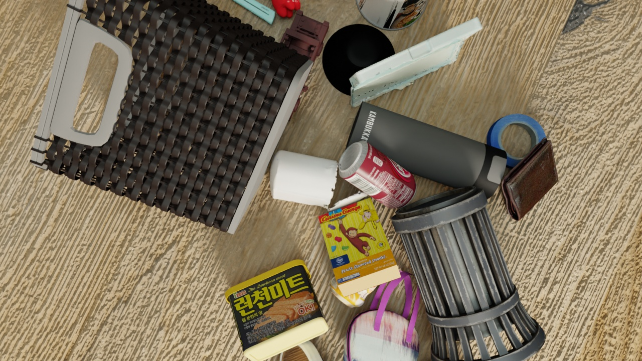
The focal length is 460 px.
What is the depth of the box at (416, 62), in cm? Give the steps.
Edges: (350, 88), (482, 28)
Physical span across the view ≈ 22.2 cm
Apparent span = √((482 - 350)² + (88 - 28)²) = 145 px
Distance from the camera = focal length · physical span / apparent span = 460 · 22.2 / 145 = 70.4 cm
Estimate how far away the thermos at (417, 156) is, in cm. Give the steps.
Edges: (352, 126), (502, 177)
Physical span across the view ≈ 25.0 cm
Apparent span = √((502 - 352)² + (177 - 126)²) = 158 px
Distance from the camera = focal length · physical span / apparent span = 460 · 25.0 / 158 = 72.8 cm
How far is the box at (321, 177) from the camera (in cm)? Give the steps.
Edges: (269, 173), (367, 194)
Physical span across the view ≈ 15.7 cm
Apparent span = √((367 - 269)² + (194 - 173)²) = 100 px
Distance from the camera = focal length · physical span / apparent span = 460 · 15.7 / 100 = 72.2 cm
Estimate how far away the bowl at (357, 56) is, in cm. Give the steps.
Edges: (327, 79), (380, 30)
Physical span across the view ≈ 11.6 cm
Apparent span = √((380 - 327)² + (79 - 30)²) = 72 px
Distance from the camera = focal length · physical span / apparent span = 460 · 11.6 / 72 = 74.1 cm
